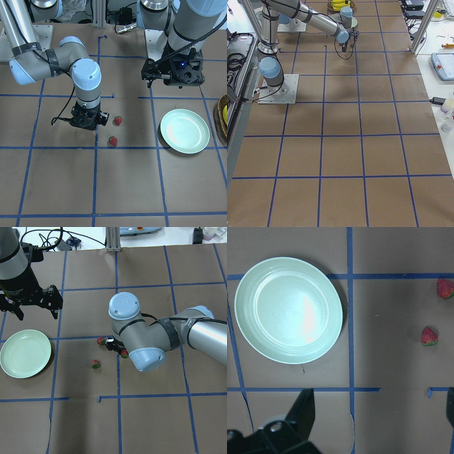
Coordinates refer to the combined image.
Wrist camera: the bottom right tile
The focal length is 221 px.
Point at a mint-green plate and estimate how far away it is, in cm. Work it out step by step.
Location: (288, 310)
Edge pixels: (248, 270), (328, 350)
Span in pixels = sqrt((328 - 248)^2 + (350 - 270)^2) = 113 px
True span: about 19.7 cm
Distance from the camera = focal length * true span / span in pixels = 221 * 19.7 / 113 = 38.5 cm
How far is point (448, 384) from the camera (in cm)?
47.4
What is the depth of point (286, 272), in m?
0.397
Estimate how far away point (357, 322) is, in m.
0.431
